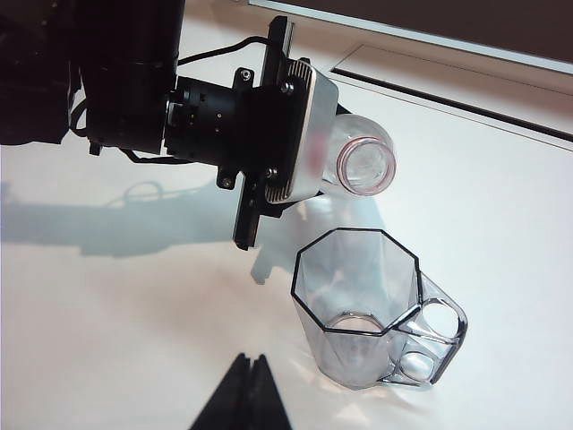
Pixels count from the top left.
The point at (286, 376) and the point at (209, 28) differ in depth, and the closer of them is the point at (286, 376).
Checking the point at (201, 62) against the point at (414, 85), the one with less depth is the point at (414, 85).
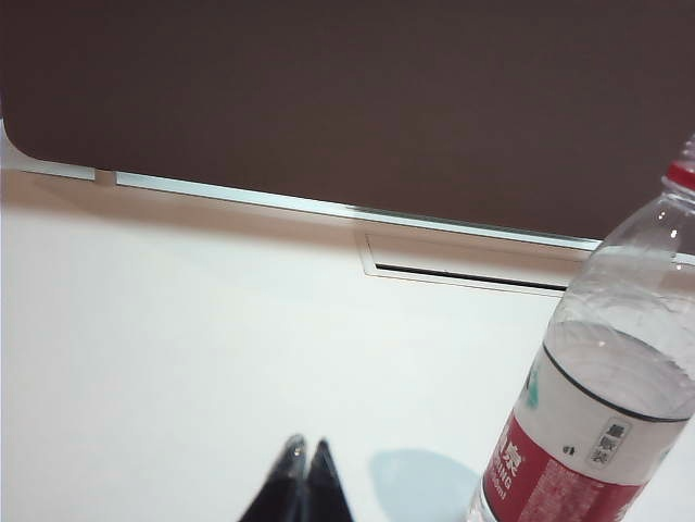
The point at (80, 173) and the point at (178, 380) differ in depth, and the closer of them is the point at (178, 380).
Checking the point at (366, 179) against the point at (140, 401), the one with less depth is the point at (140, 401).
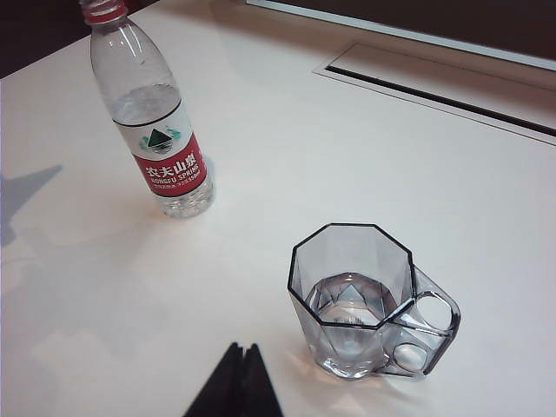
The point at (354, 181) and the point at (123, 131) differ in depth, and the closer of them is the point at (123, 131).
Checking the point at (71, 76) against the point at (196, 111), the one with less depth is the point at (196, 111).
